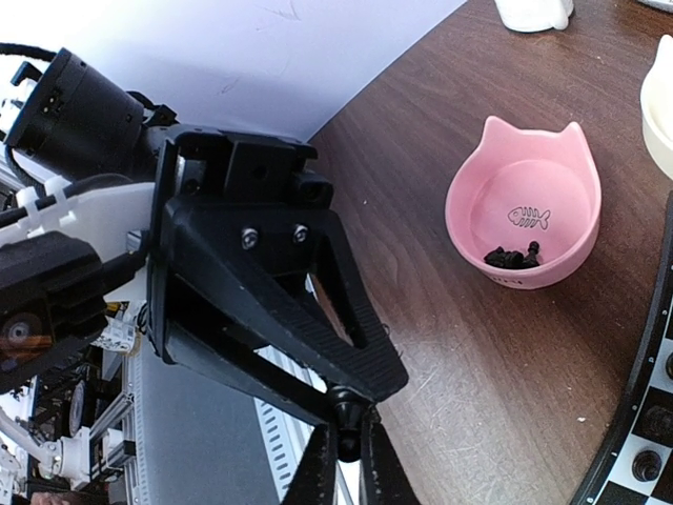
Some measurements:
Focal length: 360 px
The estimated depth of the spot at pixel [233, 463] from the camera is 14 in.
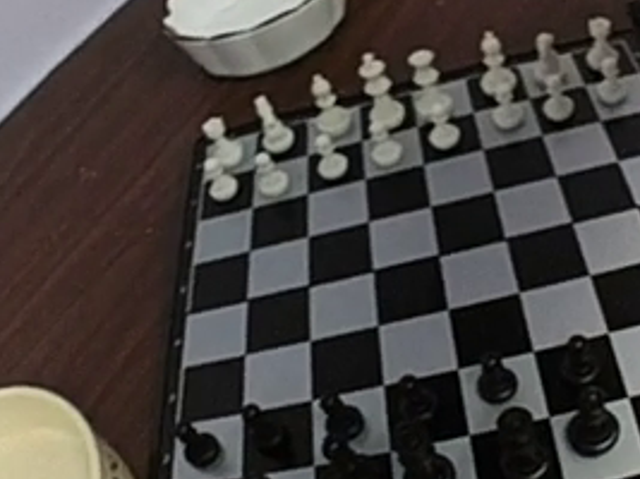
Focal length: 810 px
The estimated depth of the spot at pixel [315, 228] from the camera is 16 in.
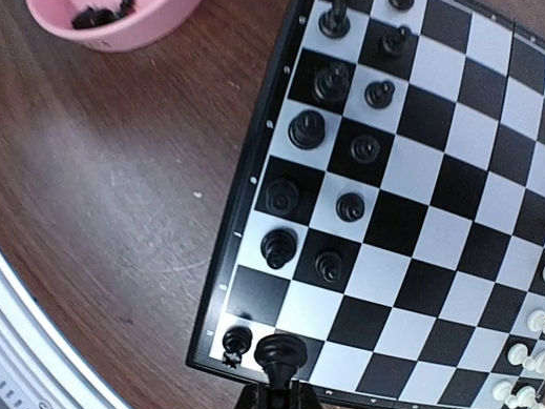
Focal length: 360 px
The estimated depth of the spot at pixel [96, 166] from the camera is 8 in.
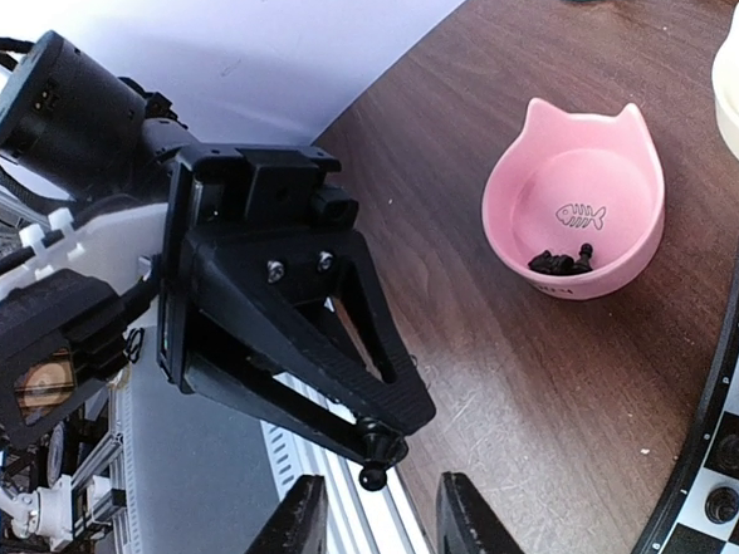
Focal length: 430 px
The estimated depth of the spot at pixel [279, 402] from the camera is 5 in.
